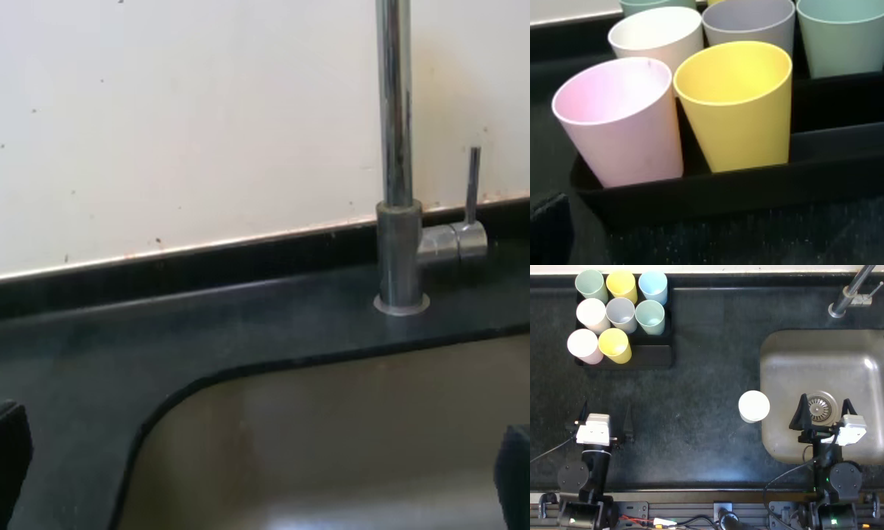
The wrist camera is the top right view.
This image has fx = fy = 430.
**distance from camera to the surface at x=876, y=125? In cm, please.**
I'd say 32.3 centimeters.

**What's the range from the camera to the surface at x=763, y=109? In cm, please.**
It's roughly 24.3 centimeters from the lens.

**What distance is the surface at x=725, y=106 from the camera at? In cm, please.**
Around 23.6 centimeters.

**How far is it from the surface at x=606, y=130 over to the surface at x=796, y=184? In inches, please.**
That's roughly 4.6 inches.

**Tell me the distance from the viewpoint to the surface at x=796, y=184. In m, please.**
About 0.268 meters.

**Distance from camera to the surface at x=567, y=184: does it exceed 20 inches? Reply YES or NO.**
NO

